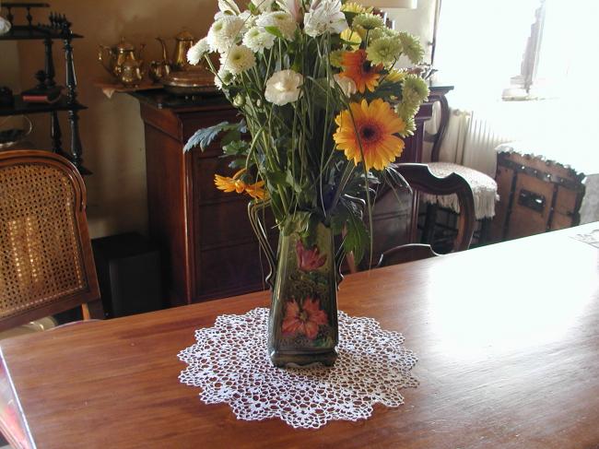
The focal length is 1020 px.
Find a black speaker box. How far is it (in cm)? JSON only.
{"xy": [128, 274], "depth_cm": 400.7}
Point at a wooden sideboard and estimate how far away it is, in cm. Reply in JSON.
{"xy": [217, 215], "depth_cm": 400.9}
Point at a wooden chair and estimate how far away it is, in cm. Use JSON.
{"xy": [468, 173], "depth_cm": 467.1}
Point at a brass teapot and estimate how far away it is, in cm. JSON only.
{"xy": [120, 58], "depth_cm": 401.1}
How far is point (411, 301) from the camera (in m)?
2.863
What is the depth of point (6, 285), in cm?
301.9
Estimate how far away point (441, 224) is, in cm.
488.3
